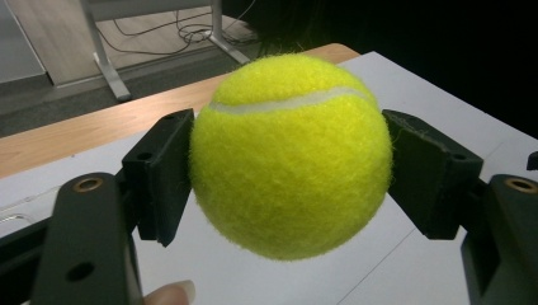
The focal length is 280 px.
[request] I'm curious how wide the tennis ball at (289, 160) is. Measure in mm.
[reply] The tennis ball at (289, 160): about 66 mm.
